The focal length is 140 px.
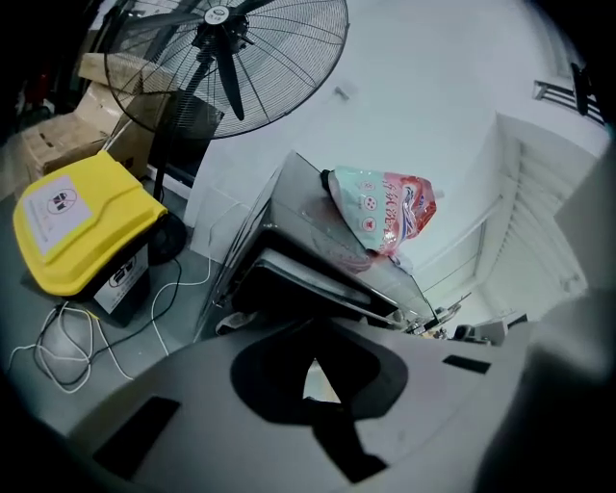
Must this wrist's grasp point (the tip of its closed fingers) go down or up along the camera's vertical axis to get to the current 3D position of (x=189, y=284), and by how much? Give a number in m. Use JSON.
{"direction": "down", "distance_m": 0.167}

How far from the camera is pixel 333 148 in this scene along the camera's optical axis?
0.676 metres

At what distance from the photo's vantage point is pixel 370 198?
214 mm

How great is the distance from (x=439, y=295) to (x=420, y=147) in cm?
409.0

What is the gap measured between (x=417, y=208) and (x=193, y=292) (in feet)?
3.373

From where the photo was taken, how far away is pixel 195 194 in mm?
715

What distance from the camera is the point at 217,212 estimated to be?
648 millimetres

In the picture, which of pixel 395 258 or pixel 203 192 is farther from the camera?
pixel 203 192

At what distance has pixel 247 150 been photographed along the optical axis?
62.7cm

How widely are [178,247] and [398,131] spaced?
1.452 m

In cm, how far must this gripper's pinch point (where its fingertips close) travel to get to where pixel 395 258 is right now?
33.9

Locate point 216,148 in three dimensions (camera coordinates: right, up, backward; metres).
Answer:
(-0.486, 0.498, -0.585)

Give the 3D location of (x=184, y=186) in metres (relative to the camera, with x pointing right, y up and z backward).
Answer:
(-1.002, 0.469, -0.885)

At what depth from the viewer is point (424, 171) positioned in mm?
779

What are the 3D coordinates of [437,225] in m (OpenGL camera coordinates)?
(1.229, 0.191, -1.139)

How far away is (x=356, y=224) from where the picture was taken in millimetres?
227

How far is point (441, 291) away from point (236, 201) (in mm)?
4578

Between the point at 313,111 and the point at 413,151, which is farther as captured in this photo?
the point at 413,151

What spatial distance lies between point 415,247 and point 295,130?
148.3 centimetres

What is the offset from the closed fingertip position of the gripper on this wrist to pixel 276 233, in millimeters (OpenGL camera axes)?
(-36, 63, -7)

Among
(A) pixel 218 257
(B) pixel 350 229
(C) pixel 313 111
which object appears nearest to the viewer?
(B) pixel 350 229

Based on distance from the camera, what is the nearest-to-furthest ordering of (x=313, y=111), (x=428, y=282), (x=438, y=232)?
(x=313, y=111) < (x=438, y=232) < (x=428, y=282)

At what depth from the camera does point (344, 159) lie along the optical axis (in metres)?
0.718

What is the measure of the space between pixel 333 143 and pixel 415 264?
1630mm

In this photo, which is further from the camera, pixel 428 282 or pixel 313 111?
pixel 428 282

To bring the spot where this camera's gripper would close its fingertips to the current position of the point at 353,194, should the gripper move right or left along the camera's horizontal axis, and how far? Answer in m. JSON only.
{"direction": "right", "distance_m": 0.059}

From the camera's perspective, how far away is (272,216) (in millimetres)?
120
